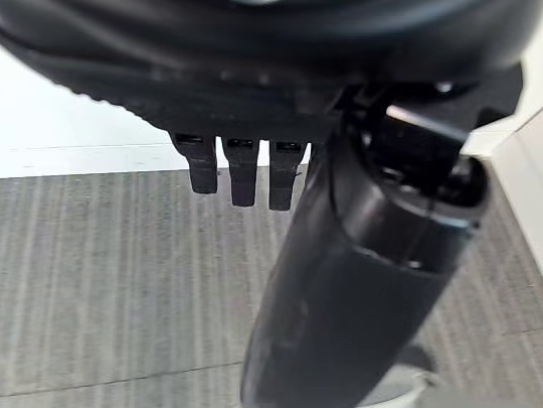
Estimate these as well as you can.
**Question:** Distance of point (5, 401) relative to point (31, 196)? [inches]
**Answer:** 15.2 inches

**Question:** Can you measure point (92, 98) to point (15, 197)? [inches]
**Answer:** 31.4 inches

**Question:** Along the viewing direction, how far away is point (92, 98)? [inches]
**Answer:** 2.6 inches

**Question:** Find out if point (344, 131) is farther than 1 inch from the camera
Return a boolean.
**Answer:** true

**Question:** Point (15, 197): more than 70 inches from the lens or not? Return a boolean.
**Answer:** false

